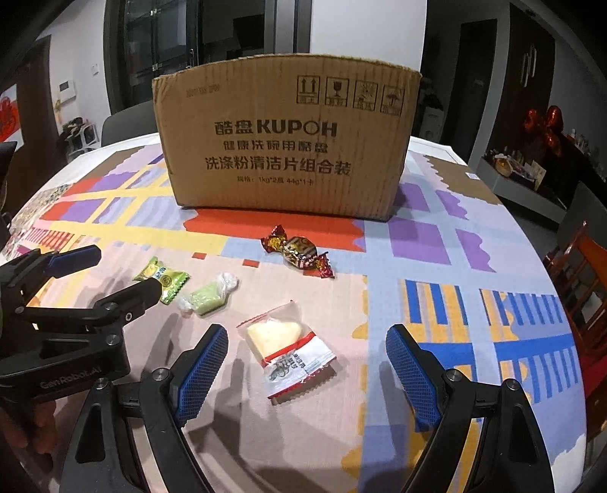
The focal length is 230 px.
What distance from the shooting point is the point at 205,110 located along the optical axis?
0.155 meters

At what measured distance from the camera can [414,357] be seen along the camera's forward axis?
0.280ft

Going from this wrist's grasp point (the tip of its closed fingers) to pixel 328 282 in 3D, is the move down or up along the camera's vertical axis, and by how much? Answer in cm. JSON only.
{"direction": "up", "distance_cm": 2.0}

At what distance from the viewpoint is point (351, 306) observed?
0.165 metres

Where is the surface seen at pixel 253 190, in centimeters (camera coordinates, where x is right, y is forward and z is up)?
(-5.2, 21.6, 6.8)

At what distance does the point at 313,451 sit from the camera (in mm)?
98

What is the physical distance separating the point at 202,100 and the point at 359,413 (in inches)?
10.08

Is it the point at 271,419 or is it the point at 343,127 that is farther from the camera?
the point at 343,127

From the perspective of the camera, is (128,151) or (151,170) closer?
(151,170)

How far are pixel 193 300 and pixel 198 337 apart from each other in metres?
0.026

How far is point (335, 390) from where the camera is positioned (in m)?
0.124

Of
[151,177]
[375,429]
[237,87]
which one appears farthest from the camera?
[151,177]

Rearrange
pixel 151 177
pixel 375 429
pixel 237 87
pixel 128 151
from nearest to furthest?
pixel 375 429 < pixel 237 87 < pixel 151 177 < pixel 128 151

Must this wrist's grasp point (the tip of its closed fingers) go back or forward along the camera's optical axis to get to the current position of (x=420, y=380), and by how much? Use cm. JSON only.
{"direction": "back", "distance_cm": 5.3}

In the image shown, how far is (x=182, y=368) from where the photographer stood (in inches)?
3.00

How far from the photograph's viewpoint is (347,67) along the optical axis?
0.125 meters

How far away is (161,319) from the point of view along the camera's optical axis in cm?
14.8

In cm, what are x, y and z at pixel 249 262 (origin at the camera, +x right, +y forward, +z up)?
(-4.8, 18.9, -0.2)

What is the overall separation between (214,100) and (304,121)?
0.259ft

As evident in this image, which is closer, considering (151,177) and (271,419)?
(271,419)

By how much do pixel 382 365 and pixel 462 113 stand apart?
328.6 cm

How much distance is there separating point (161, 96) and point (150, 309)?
0.614 ft

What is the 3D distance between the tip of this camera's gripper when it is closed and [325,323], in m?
0.029

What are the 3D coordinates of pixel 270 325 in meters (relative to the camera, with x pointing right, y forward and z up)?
(-0.023, 0.142, -0.041)

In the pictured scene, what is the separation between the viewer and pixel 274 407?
0.378 ft

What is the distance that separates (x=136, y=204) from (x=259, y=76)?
0.792 ft

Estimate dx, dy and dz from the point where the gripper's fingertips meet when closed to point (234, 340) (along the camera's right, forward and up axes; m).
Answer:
(-0.049, 0.014, -0.016)
